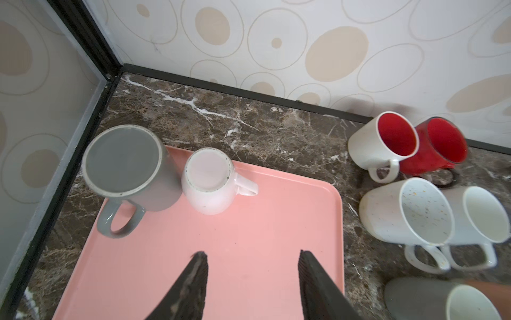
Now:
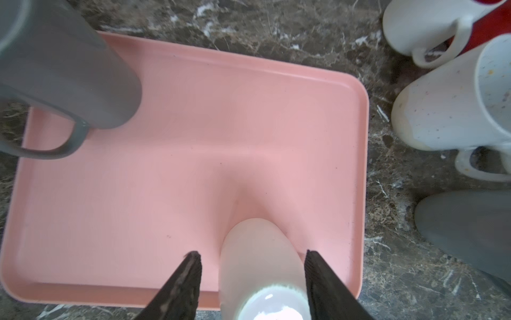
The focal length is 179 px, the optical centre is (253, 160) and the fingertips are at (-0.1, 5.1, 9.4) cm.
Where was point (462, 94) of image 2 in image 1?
[395, 212]
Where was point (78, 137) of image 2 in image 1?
[137, 219]
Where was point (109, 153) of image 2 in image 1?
[154, 231]
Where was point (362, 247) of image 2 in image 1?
out of view
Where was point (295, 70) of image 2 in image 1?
[291, 176]
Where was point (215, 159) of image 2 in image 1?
[231, 239]
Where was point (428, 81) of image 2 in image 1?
[377, 195]
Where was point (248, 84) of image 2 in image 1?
[259, 184]
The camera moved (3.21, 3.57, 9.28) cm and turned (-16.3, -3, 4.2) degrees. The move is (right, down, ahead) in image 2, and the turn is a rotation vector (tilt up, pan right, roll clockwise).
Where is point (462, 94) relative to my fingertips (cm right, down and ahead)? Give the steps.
In image 1: (395, 212)
Lens distortion: small, but non-square pixels can throw off triangulation
Depth ≈ 15.9 cm
Right of the camera ≈ 18.7 cm
Down from the camera ≈ -5.5 cm
From the fingertips = (right, down, depth) - fingertips = (18.7, -5.5, 15.9) - (-0.1, 5.1, 9.4) = (18.8, -10.6, 6.5) cm
Between the fingers? no
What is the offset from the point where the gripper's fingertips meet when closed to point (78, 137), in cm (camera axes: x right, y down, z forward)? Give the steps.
In image 1: (137, 219)
Lens distortion: small
Without the rotation = (137, 219) rotated by (16.3, 3, -4.2) degrees = (158, 172)
Disparity in x = 158 - 78 = 80 px
Pixels from centre = 158 - 253 = -95 px
Depth = (focal length × move right - pixels from centre × move ahead) / disparity = (179 × 3.21 - (-95) × 9.28) / 80 = (574.59 - (-881.6)) / 80 = 1456.19 / 80 = 18.2 cm
Right of the camera = (x - centre x) × depth / focal length = (78 - 253) × 18.2 / 179 = -17.8 cm
Down from the camera = (y - centre y) × depth / focal length = (137 - 160) × 18.2 / 179 = -2.3 cm
From the fingertips = (right, down, depth) - fingertips = (-17.8, -2.3, 18.2) - (-0.1, 5.1, 9.4) = (-17.7, -7.4, 8.8) cm
Between the fingers? no
